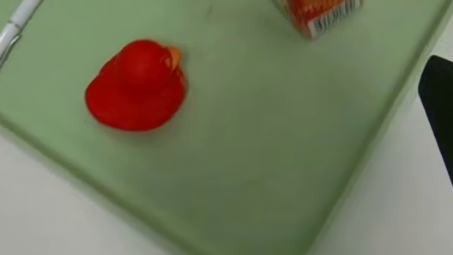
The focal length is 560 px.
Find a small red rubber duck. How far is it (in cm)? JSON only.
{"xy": [135, 94], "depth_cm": 26.4}
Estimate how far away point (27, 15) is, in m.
0.329
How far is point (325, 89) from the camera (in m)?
0.270
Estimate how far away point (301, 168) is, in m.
0.260
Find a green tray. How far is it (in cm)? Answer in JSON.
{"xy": [233, 179], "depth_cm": 26.6}
